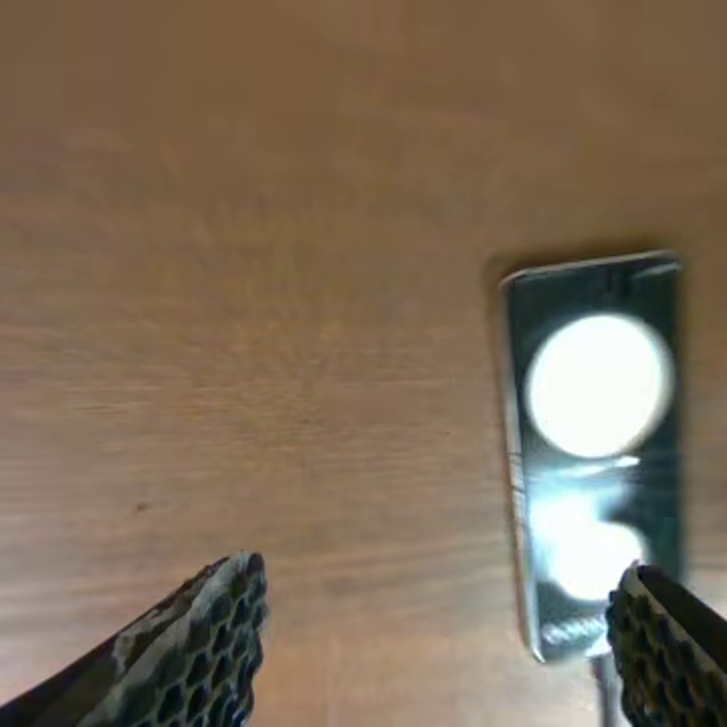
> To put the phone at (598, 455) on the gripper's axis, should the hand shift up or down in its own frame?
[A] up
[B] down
[B] down
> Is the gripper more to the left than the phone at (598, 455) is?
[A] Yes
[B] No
[A] Yes
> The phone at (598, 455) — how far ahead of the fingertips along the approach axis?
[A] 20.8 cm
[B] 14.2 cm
[B] 14.2 cm
